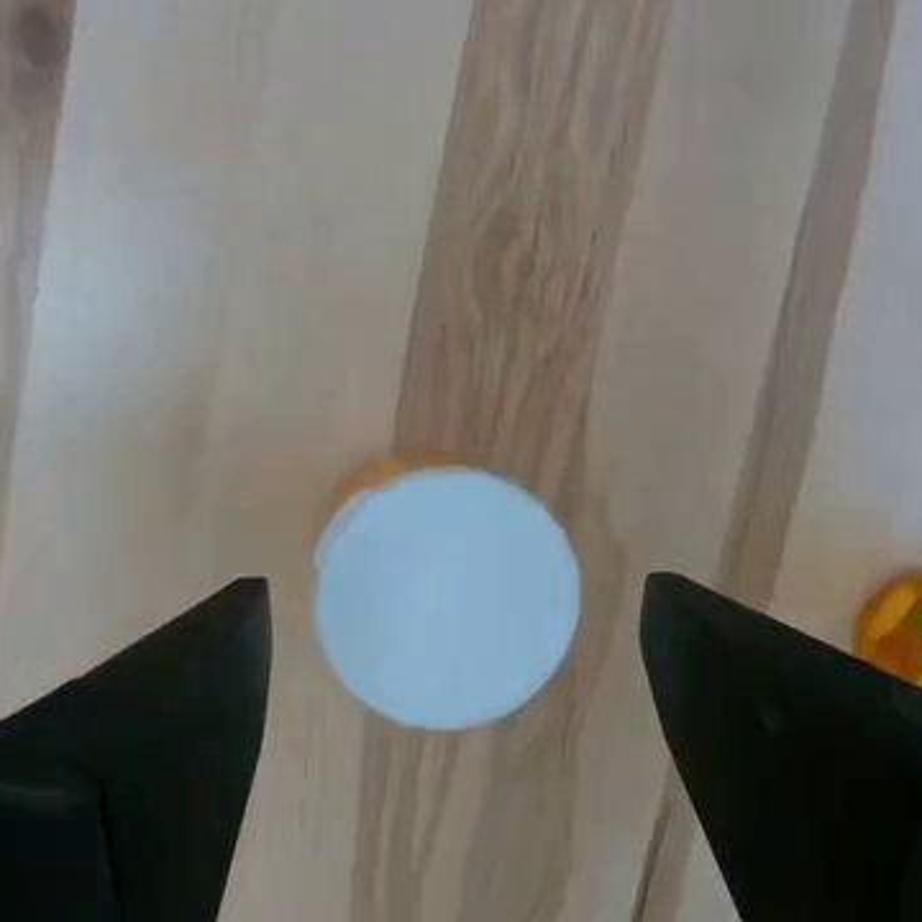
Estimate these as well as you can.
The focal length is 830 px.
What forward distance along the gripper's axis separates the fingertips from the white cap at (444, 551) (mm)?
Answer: 30 millimeters
